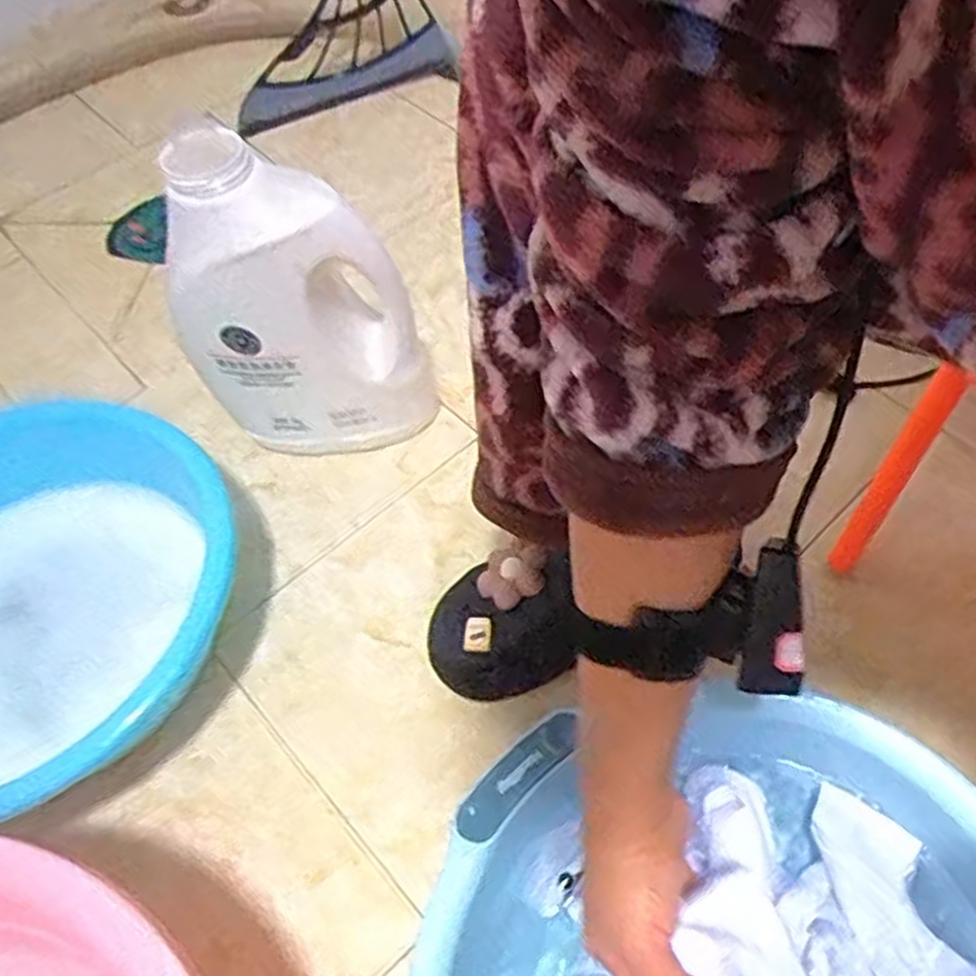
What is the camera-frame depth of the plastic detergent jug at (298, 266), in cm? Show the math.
Opposite edges: (212, 117), (327, 454)
Actual size across the line of sight ≈ 30.4 cm
Apparent size = sqrt((327 - 212)^2 + (454 - 117)^2) = 356 px
Focal length ≈ 810 px
Depth = focal length * actual size / apparent size = 810 * 30.4 / 356 = 69.2 cm
